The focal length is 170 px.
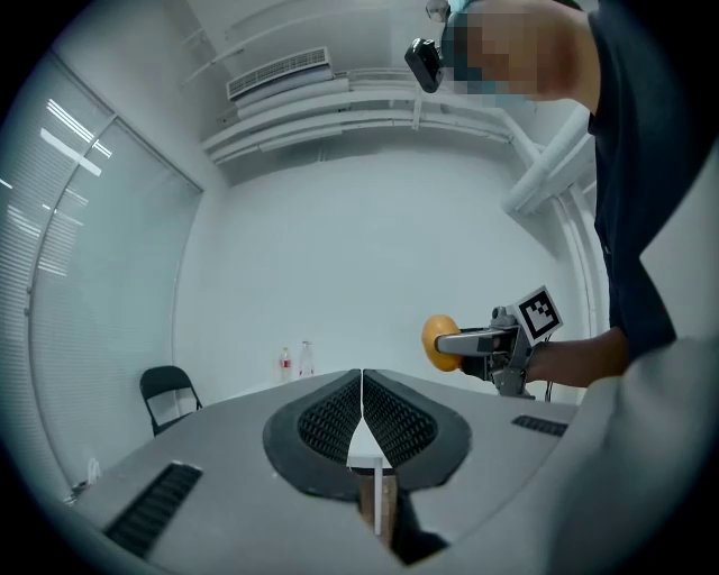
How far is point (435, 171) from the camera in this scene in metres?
1.317

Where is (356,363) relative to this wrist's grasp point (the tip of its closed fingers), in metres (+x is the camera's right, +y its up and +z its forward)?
(-0.037, -0.439, 0.927)

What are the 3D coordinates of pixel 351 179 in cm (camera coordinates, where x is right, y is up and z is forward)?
(-9.0, 96.8, 136.4)

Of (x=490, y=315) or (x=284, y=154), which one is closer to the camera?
(x=490, y=315)

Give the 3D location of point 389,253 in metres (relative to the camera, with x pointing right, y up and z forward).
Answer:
(0.199, 0.241, 1.176)

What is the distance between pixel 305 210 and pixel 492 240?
5.142 ft

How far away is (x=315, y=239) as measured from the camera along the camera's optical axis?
125.6 cm

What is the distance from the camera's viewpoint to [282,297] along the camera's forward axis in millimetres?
1182

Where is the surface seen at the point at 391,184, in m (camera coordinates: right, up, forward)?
(0.260, 0.880, 1.312)

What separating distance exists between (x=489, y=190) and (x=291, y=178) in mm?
1917

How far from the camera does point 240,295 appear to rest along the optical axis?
1222 mm

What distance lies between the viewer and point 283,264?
1239mm

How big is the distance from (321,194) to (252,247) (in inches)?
30.06

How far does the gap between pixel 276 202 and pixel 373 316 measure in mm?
1343

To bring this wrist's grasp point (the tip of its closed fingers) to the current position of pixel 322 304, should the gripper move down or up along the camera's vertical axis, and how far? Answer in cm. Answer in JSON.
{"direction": "down", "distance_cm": 6.9}

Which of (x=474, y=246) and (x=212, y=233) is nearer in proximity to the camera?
(x=474, y=246)

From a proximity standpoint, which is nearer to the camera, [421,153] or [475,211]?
[475,211]

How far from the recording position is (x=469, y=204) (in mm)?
1218

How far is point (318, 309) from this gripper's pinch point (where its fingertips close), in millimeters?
1073

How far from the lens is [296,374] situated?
1.047 metres

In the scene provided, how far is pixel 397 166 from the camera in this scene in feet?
4.458

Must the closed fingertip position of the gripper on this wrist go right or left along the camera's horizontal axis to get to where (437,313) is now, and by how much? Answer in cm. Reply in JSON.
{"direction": "right", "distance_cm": 49.4}

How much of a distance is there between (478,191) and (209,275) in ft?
8.626

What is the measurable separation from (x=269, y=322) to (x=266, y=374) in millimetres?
386

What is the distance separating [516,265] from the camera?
1075 mm

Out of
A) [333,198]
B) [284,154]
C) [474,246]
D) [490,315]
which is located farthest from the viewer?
[284,154]

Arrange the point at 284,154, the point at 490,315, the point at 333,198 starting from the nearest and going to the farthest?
the point at 490,315, the point at 333,198, the point at 284,154
